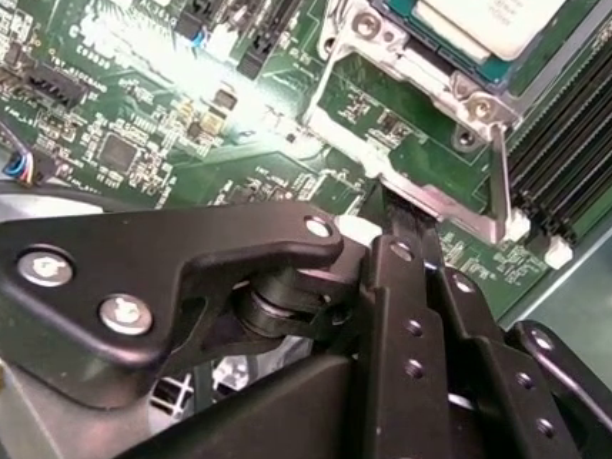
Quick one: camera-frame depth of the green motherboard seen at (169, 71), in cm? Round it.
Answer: 19 centimeters
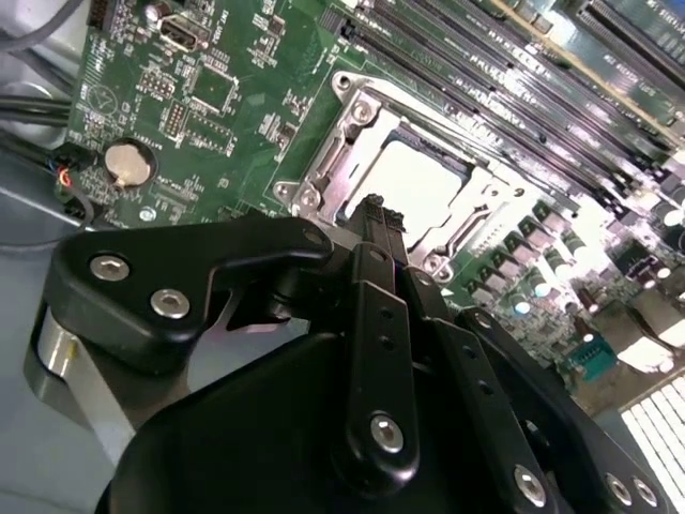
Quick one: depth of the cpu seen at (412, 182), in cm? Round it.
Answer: 19 centimeters
